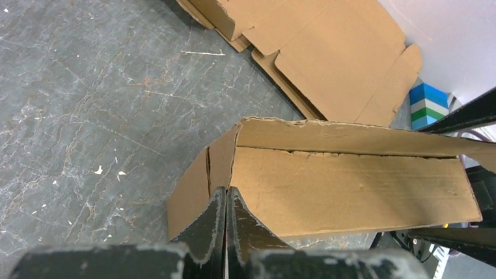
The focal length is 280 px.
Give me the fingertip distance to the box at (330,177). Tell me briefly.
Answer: The gap from the gripper tips to the box at (330,177) is around 9.8 cm.
